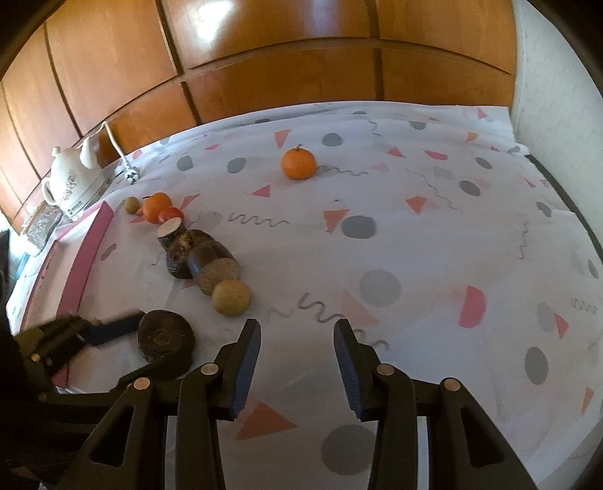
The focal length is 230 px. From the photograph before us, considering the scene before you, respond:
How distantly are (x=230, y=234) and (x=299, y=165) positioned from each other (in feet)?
0.35

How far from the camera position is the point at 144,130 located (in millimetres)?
400

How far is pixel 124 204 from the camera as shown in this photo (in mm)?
272

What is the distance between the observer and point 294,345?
140 mm

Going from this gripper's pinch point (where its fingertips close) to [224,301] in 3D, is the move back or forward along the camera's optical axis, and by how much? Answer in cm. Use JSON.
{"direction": "forward", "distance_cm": 2.0}

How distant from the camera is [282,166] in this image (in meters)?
0.25

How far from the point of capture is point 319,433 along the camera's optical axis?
0.10m

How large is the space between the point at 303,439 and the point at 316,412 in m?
0.02

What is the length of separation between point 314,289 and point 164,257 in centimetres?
15.7

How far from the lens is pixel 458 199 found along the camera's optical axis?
0.20 meters

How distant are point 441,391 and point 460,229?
0.17 m

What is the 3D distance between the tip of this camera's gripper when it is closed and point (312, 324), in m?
0.02

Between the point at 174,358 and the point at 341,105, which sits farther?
the point at 341,105

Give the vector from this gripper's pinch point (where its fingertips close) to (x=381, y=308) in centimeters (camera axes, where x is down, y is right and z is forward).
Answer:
(-0.6, 5.6, 1.6)

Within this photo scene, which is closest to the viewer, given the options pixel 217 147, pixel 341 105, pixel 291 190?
pixel 291 190

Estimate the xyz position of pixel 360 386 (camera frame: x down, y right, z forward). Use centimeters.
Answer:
(4.4, 2.3, 7.1)

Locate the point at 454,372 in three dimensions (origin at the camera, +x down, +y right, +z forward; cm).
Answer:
(6.8, 9.7, 10.6)

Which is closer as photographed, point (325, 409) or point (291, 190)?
point (325, 409)

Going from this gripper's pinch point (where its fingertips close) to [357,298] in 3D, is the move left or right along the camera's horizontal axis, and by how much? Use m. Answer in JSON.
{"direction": "right", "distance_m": 0.041}

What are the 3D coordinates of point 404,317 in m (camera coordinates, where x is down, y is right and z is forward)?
(0.036, 0.071, 0.138)

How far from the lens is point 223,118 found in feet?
1.33

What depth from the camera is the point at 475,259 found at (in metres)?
0.15

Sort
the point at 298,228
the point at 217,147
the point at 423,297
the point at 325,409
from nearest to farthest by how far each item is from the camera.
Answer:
the point at 325,409 < the point at 423,297 < the point at 298,228 < the point at 217,147

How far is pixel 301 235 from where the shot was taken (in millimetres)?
200

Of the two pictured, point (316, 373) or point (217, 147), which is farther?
point (217, 147)

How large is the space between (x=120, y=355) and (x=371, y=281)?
21.6cm
